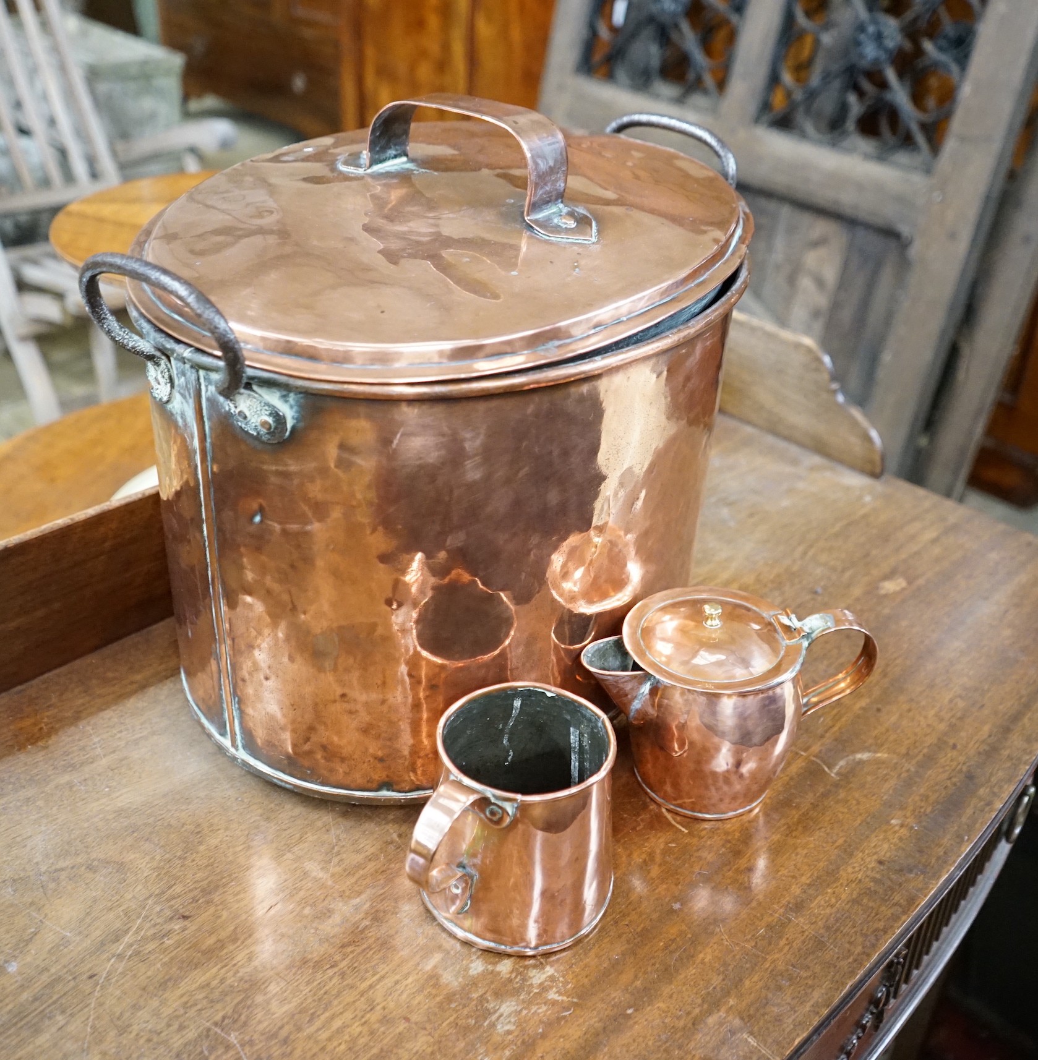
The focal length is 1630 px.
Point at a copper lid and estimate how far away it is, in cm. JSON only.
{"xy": [443, 245], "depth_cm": 97.3}
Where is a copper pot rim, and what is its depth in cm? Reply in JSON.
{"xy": [471, 385], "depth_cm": 89.7}
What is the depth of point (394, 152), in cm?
108.5
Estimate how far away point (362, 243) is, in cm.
97.0
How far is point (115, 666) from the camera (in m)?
1.18
